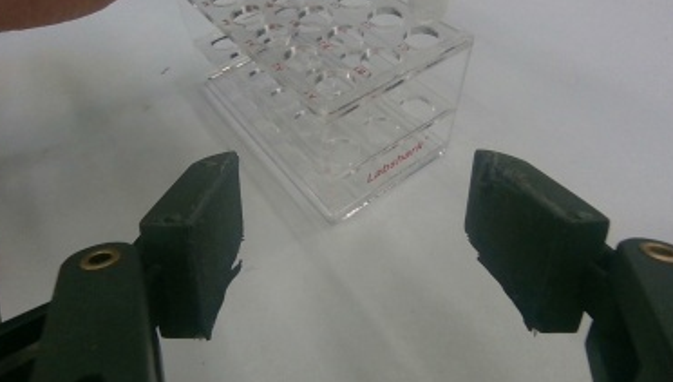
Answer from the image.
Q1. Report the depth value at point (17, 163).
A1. About 233 mm from the camera.

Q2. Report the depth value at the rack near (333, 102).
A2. About 146 mm from the camera.

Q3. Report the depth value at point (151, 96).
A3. About 267 mm from the camera.

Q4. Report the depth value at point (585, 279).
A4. About 75 mm from the camera.

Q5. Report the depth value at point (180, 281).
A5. About 72 mm from the camera.

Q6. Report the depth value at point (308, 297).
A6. About 175 mm from the camera.

